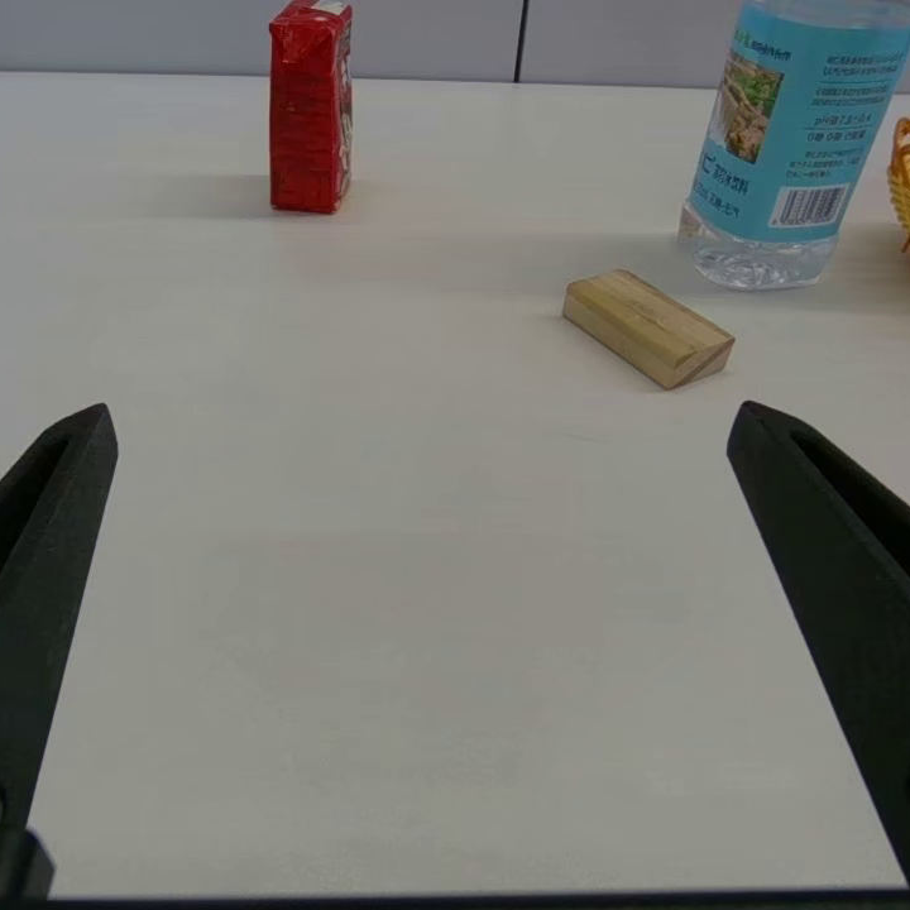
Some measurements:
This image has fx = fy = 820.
Input: Can you tell how far the bottle at 818,48 is from the camera, in inches?
Output: 11.6 inches.
Input: Longest side of the wooden block at 627,314 — how long, in inches?
Output: 2.6 inches.
Input: How far apart, point to point, are the wooden block at 627,314 and the bottle at 818,48, in inches?
Output: 4.6 inches.
